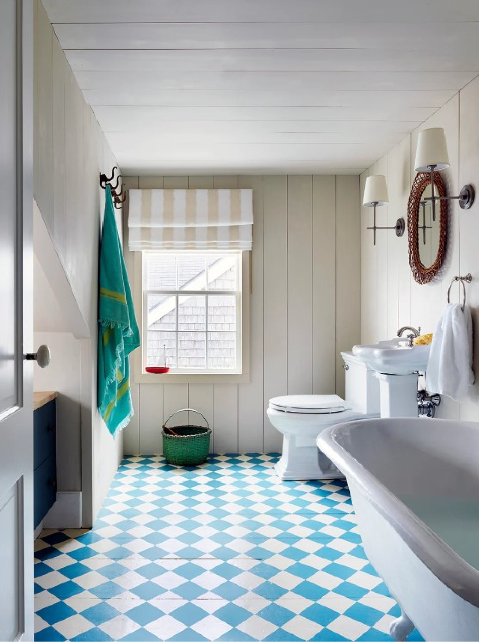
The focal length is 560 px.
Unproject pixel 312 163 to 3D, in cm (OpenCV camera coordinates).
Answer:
(55, -118, 423)

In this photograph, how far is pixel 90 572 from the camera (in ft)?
8.32

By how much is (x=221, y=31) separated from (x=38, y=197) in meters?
0.98

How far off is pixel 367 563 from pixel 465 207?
1.78m

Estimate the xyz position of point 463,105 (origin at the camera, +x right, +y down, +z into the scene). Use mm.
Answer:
(1116, -1074, 2809)

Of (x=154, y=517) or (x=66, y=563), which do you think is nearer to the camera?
(x=66, y=563)

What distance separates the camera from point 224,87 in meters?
2.79

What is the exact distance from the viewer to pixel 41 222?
2.22 m

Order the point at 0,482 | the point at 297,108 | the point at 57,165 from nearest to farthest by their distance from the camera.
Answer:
the point at 0,482 < the point at 57,165 < the point at 297,108

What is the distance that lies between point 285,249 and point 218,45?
2318 mm

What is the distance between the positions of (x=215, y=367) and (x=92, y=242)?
5.66 feet

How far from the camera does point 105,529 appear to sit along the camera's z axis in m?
3.05

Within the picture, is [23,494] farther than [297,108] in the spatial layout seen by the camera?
No

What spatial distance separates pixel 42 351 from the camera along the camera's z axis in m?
1.34

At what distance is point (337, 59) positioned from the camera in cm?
250

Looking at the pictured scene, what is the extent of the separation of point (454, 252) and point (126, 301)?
6.21 ft

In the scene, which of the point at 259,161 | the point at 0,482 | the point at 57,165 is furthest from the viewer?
the point at 259,161

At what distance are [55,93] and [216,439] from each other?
2.98 meters

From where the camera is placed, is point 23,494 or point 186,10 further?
point 186,10

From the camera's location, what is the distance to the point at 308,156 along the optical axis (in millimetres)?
4035

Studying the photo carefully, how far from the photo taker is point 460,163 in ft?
9.32

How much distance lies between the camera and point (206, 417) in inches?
180

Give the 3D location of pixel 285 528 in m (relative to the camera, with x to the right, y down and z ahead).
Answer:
(0.25, 1.13, 3.06)
